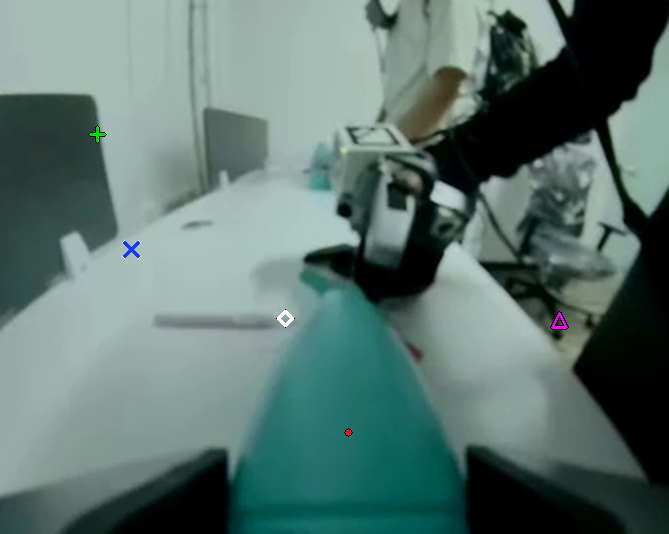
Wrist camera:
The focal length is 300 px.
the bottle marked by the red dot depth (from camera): 7 centimetres.
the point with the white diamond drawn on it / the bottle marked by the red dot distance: 20 centimetres.
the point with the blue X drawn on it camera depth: 44 centimetres.
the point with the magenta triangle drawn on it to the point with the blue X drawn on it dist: 216 centimetres.
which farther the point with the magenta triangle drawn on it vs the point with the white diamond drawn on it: The point with the magenta triangle drawn on it.
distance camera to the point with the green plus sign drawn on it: 38 centimetres.
